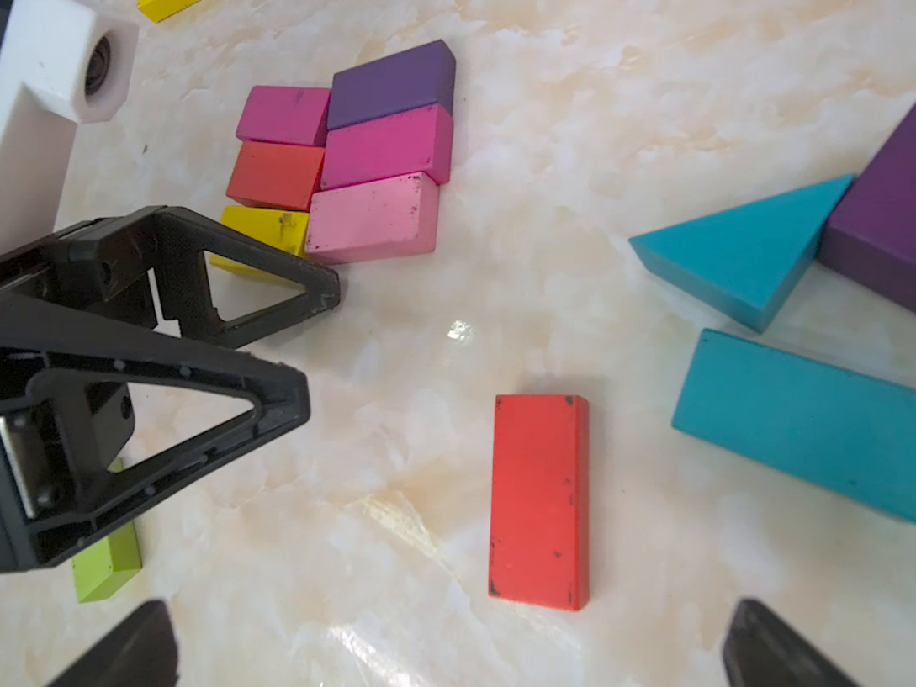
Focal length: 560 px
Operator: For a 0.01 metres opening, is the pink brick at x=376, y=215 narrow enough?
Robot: no
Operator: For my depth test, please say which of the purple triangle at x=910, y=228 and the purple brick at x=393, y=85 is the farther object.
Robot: the purple brick
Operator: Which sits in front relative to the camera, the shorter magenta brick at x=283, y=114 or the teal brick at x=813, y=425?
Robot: the teal brick
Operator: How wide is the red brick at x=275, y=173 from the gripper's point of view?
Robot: 0.031 metres
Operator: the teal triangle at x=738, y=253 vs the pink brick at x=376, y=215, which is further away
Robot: the pink brick
